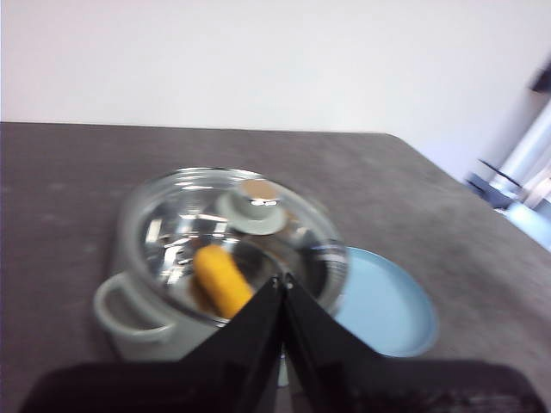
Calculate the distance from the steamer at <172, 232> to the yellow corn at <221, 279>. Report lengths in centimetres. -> 7.9 centimetres
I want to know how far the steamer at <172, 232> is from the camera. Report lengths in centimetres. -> 45.6 centimetres
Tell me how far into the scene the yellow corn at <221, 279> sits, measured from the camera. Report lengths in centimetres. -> 44.5 centimetres
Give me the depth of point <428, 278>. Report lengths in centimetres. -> 67.8 centimetres
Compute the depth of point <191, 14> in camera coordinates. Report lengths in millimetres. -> 724 millimetres
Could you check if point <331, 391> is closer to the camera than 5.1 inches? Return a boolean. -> true
